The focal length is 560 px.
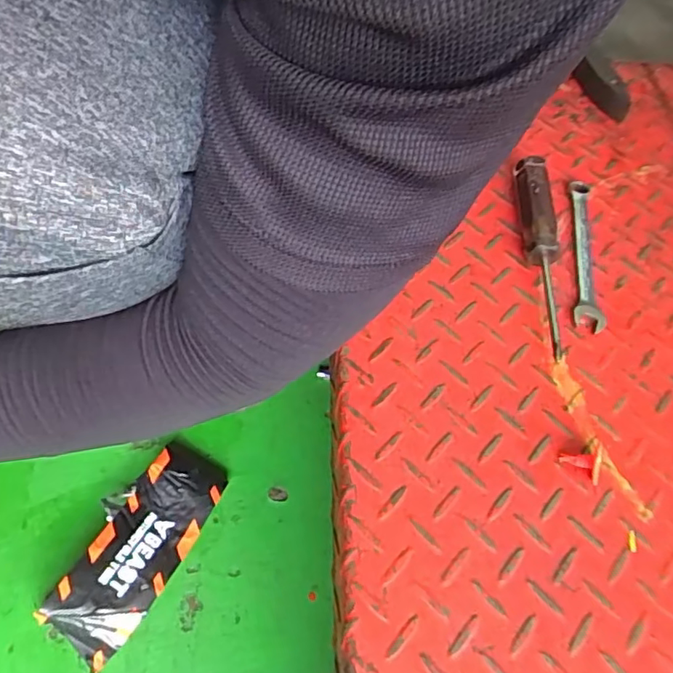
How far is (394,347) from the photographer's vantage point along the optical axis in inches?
15.18

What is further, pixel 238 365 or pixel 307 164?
pixel 238 365

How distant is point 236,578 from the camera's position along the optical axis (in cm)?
42.7

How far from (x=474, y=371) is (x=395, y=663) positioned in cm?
18.5

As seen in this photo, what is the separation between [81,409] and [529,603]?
259 mm

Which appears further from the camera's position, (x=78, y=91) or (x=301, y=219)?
(x=301, y=219)

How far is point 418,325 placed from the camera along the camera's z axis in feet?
1.306

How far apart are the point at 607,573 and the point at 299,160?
0.291 meters

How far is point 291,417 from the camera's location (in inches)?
19.93

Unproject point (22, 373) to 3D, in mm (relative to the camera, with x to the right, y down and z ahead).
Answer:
(-158, 18, 281)

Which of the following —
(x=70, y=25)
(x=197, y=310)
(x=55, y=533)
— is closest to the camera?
(x=70, y=25)

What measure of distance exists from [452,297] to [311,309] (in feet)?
0.680

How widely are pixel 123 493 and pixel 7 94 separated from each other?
366 millimetres

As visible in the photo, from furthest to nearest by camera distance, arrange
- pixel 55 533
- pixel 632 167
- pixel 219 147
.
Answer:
pixel 632 167 → pixel 55 533 → pixel 219 147

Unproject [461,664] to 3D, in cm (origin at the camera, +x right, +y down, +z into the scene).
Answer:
(6.4, 16.9, 28.8)

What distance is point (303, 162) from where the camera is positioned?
19.0 centimetres

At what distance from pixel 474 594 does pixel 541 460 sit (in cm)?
9.7

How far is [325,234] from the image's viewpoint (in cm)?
20.6

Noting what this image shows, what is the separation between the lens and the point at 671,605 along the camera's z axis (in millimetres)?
321

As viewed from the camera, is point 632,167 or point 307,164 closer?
point 307,164

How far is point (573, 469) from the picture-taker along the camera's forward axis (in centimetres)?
35.1

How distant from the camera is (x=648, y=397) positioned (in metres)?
0.393

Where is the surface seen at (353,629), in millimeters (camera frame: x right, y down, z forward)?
(9, 153, 291)
